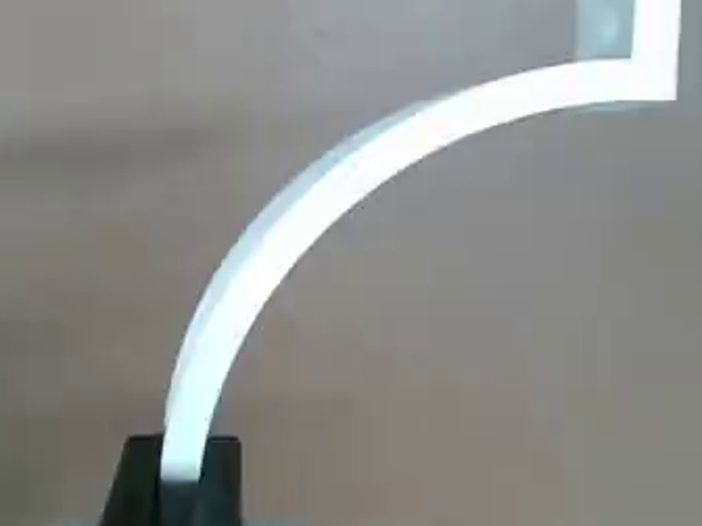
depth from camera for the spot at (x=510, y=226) 517 mm
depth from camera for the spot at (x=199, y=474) 136 mm
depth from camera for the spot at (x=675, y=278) 539 mm
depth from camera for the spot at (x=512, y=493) 559 mm
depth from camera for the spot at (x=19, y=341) 493 mm
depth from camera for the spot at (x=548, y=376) 543 mm
